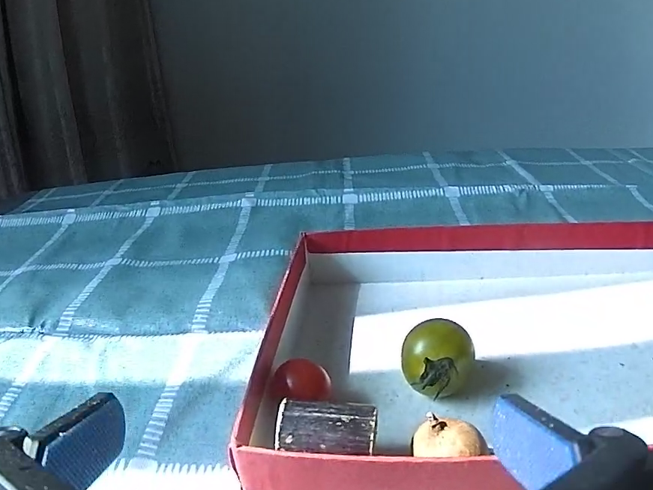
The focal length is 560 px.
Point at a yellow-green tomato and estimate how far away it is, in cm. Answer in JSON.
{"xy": [438, 350], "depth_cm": 22.5}
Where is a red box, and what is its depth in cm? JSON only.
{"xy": [609, 285], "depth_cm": 30.7}
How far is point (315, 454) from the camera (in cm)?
17.1
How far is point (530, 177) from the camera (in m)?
0.515
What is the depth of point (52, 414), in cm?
24.8
